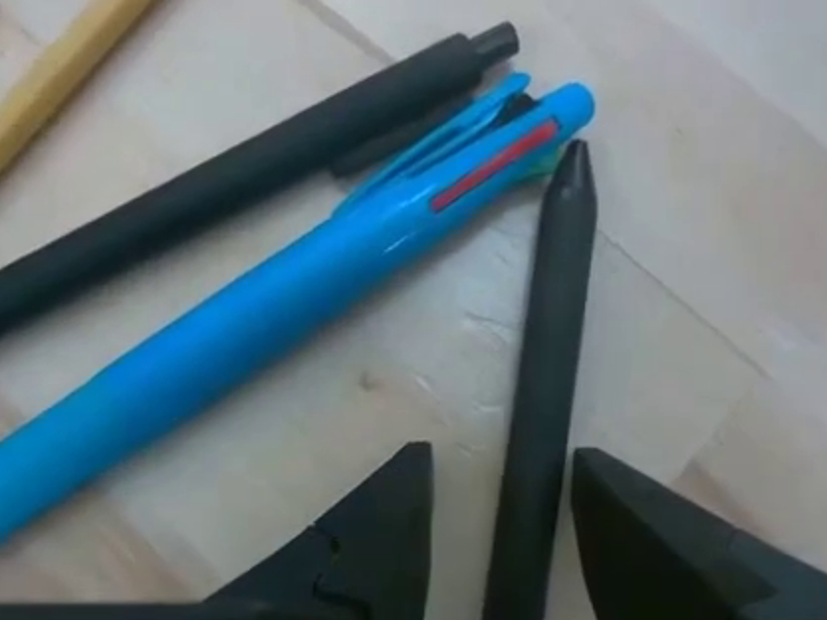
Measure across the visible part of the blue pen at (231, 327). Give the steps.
Real size ≈ 1.4 cm
Edge pixels: (211, 297), (259, 368)
Apparent size = √((259 - 211)² + (368 - 297)²) = 86 px
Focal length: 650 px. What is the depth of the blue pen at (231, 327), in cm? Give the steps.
Distance = focal length × real size / apparent size = 650 × 1.4 / 86 = 10.6 cm
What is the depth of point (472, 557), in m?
0.107
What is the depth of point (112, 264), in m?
0.111
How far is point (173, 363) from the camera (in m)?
0.102
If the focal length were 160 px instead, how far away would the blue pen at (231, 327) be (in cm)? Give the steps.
Distance = focal length × real size / apparent size = 160 × 1.4 / 86 = 2.6 cm
